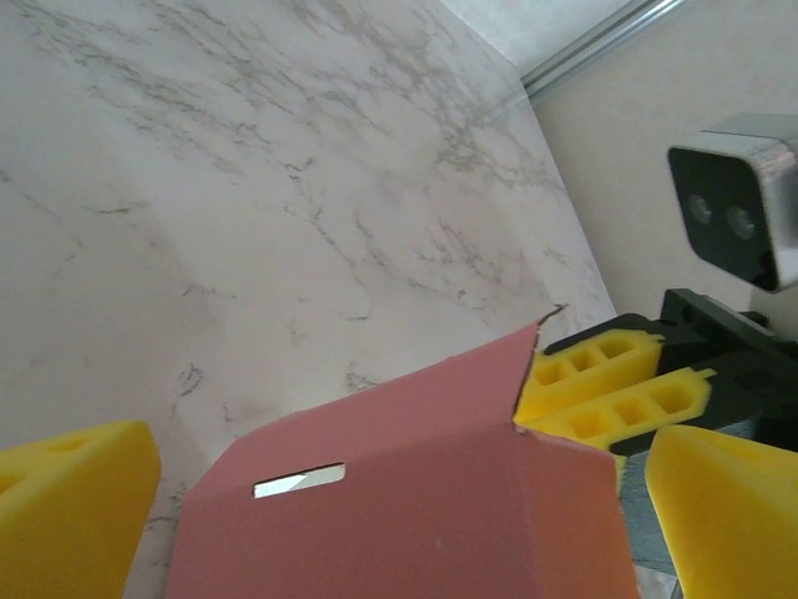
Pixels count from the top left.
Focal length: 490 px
the paper box at (x=408, y=533) in-plane gripper correction: right 0.001 m, down 0.016 m
